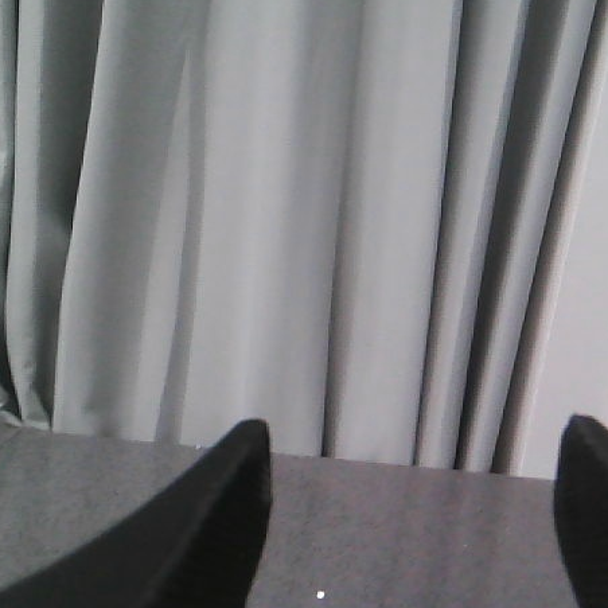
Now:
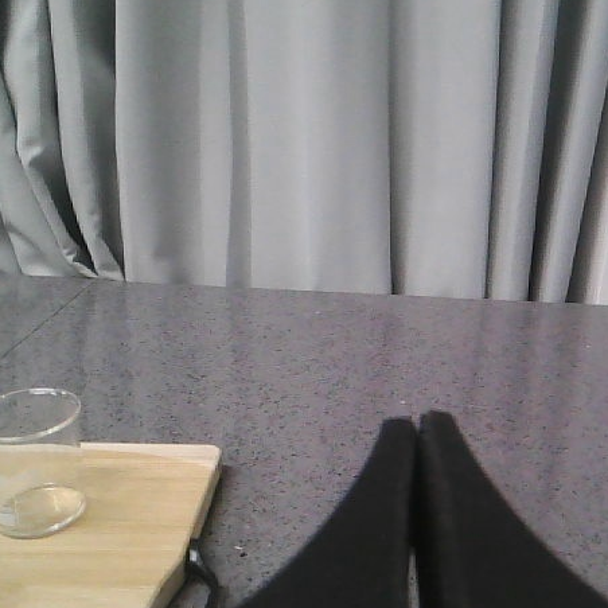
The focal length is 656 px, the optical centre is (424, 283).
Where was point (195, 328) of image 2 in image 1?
[118, 495]
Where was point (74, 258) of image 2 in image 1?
[1, 407]
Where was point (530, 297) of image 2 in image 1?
[456, 465]
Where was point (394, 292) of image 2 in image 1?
[324, 454]
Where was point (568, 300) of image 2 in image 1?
[493, 470]
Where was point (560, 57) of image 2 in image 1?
[493, 249]
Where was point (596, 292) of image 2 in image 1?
[519, 464]
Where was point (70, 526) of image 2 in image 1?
out of view
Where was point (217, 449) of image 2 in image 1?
out of view
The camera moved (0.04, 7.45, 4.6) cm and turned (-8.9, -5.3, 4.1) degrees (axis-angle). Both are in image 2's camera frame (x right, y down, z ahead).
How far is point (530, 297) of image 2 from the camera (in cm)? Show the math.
Same point in image 1: (456, 465)
Lens distortion: small
With the camera's turn undone = (456, 465) rotated by (8.9, 5.3, -4.1) degrees = (525, 355)
Parallax in y = 355 - 297 = 58 px
Pixels from centre = 355 - 283 = 72 px
Depth = (focal length * move down - pixels from centre * move ahead) / parallax = (656 * 7.45 - 72 * 4.6) / 58 = (4887.2 - 331.2) / 58 = 4556 / 58 = 78.6 cm
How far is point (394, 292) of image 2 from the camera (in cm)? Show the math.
Same point in image 1: (324, 454)
Lens distortion: small
With the camera's turn undone = (324, 454) rotated by (8.9, 5.3, -4.1) degrees = (396, 352)
Parallax in y = 352 - 292 = 60 px
Pixels from centre = 352 - 283 = 69 px
Depth = (focal length * move down - pixels from centre * move ahead) / parallax = (656 * 7.45 - 69 * 4.6) / 60 = (4887.2 - 317.4) / 60 = 4569.8 / 60 = 76.2 cm
